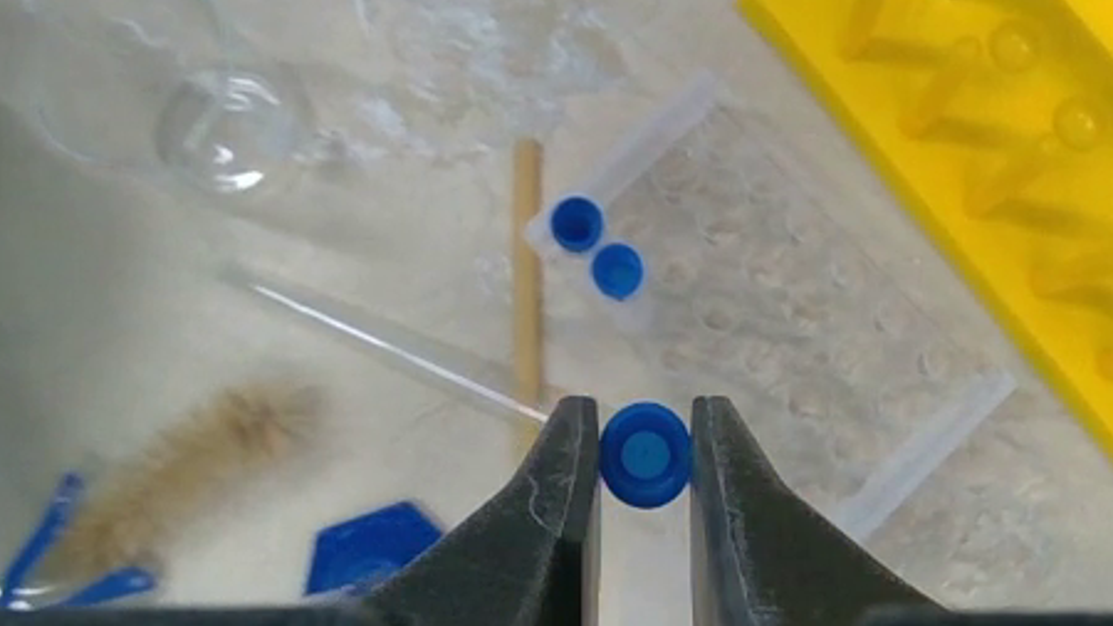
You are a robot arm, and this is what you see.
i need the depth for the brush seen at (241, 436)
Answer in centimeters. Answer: 34.2
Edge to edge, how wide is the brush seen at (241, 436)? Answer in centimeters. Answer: 2.9
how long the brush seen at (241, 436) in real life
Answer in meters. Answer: 0.092
